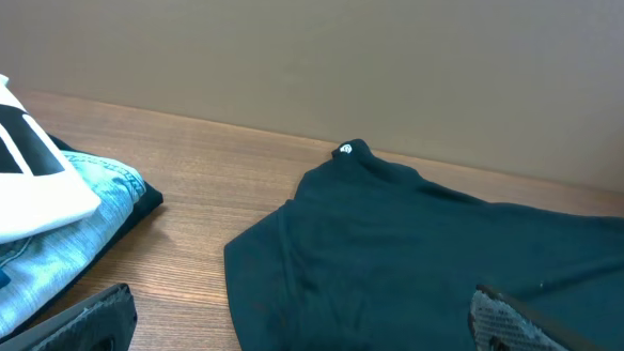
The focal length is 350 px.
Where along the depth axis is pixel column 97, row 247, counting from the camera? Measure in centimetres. 26.7cm
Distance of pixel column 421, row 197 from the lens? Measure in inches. 20.2in
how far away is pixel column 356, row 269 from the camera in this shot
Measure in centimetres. 35.4cm
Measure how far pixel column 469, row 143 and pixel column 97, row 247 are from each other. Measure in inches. 24.0in
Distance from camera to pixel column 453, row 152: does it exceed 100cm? no
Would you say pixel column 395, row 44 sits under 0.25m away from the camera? no
